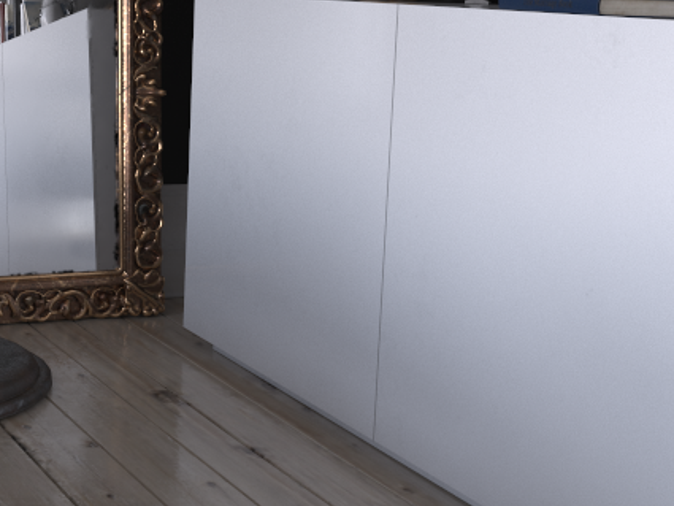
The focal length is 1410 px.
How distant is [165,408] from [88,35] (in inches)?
45.4

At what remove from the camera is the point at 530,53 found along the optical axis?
7.46ft

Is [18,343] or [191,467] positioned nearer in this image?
[191,467]

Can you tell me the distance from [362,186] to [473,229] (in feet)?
1.22

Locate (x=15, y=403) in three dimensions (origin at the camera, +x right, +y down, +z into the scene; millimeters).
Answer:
(-669, 314, 2893)

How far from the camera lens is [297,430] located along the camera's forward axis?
2943mm

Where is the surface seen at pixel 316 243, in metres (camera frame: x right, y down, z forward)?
(-0.04, -0.02, 2.92)

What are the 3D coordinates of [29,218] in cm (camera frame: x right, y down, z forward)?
(-81, -9, 364)

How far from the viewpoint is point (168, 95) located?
157 inches

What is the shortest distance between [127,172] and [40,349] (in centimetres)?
58

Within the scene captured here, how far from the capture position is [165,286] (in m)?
4.04

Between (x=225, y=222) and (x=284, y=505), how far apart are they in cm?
95

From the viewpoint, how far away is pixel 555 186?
2238mm

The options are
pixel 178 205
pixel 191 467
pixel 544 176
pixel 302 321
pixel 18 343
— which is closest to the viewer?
pixel 544 176

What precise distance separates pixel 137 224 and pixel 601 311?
74.3 inches

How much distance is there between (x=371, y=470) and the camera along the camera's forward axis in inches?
108

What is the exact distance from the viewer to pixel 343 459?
110 inches

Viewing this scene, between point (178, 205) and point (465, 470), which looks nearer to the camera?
point (465, 470)

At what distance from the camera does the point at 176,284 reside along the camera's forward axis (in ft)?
13.3

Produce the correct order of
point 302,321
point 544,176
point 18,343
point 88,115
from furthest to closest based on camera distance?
point 88,115
point 18,343
point 302,321
point 544,176

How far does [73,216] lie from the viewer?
3.70 m

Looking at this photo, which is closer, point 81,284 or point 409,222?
point 409,222

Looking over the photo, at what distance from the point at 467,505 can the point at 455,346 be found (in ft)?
1.00
